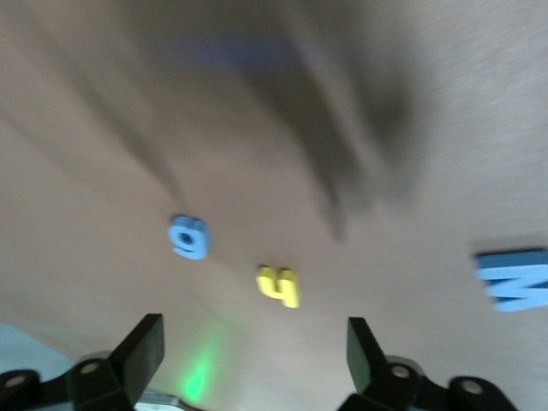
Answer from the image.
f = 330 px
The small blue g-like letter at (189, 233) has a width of 2.7 centimeters.
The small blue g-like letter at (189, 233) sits 20.2 centimeters from the camera.
